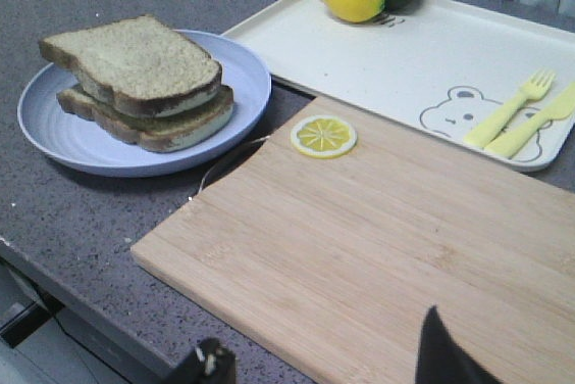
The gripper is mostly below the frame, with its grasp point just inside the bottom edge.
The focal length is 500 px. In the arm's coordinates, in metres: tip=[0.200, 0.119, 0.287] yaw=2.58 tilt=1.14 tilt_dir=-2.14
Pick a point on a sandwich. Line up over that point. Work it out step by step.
Sandwich: pixel (151, 89)
Spot straight below the gripper: below the picture
Offset right in the picture ≈ -0.137 m
Offset up in the picture ≈ 0.324 m
Picture right, in the arm's axes = (cos(yaw), sin(yaw)) = (cos(2.58), sin(2.58)) = (-0.846, 0.533)
Picture up, in the arm's axes = (-sin(yaw), cos(yaw)) = (-0.533, -0.846)
Move = offset right · picture right + offset up · picture up = -0.137 · (-0.846, 0.533) + 0.324 · (-0.533, -0.846) = (-0.057, -0.347) m
Target = tip + move = (0.200, 0.119) + (-0.057, -0.347) = (0.143, -0.228) m
Length of the move = √((-0.057)² + (-0.347)²) = 0.352 m
Lined up to begin with (within 0.02 m)? 0.352 ≥ 0.02, so no
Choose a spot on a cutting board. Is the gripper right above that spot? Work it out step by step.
Cutting board: pixel (323, 257)
Spot straight below the gripper: below the picture
Offset right in the picture ≈ 0.002 m
Offset up in the picture ≈ 0.176 m
Picture right, in the arm's axes = (cos(yaw), sin(yaw)) = (cos(2.58), sin(2.58)) = (-0.846, 0.533)
Picture up, in the arm's axes = (-sin(yaw), cos(yaw)) = (-0.533, -0.846)
Move = offset right · picture right + offset up · picture up = 0.002 · (-0.846, 0.533) + 0.176 · (-0.533, -0.846) = (-0.096, -0.148) m
Target = tip + move = (0.200, 0.119) + (-0.096, -0.148) = (0.104, -0.029) m
Length of the move = √((-0.096)² + (-0.148)²) = 0.176 m
Lined up (within 0.02 m)? 0.176 ≥ 0.02, so no
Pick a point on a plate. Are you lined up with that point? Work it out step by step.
Plate: pixel (72, 140)
Spot straight below the gripper: below the picture
Offset right in the picture ≈ -0.220 m
Offset up in the picture ≈ 0.326 m
Picture right, in the arm's axes = (cos(yaw), sin(yaw)) = (cos(2.58), sin(2.58)) = (-0.846, 0.533)
Picture up, in the arm's axes = (-sin(yaw), cos(yaw)) = (-0.533, -0.846)
Move = offset right · picture right + offset up · picture up = -0.220 · (-0.846, 0.533) + 0.326 · (-0.533, -0.846) = (0.012, -0.393) m
Target = tip + move = (0.200, 0.119) + (0.012, -0.393) = (0.212, -0.274) m
Length of the move = √(0.012² + (-0.393)²) = 0.393 m
Lined up (within 0.02 m)? 0.393 ≥ 0.02, so no
